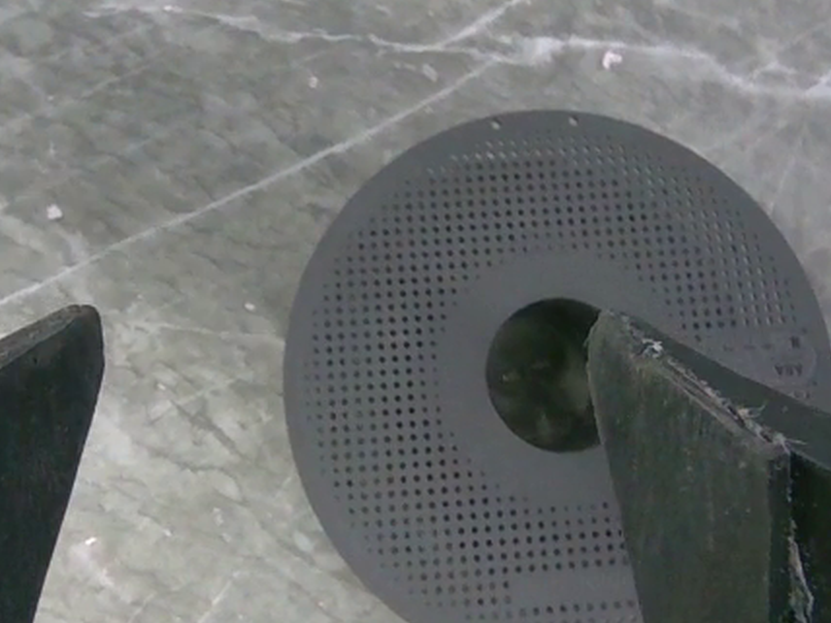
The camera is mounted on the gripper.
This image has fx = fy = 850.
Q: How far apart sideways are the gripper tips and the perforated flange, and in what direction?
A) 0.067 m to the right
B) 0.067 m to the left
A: A
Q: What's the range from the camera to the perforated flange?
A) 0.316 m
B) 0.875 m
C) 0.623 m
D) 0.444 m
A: A
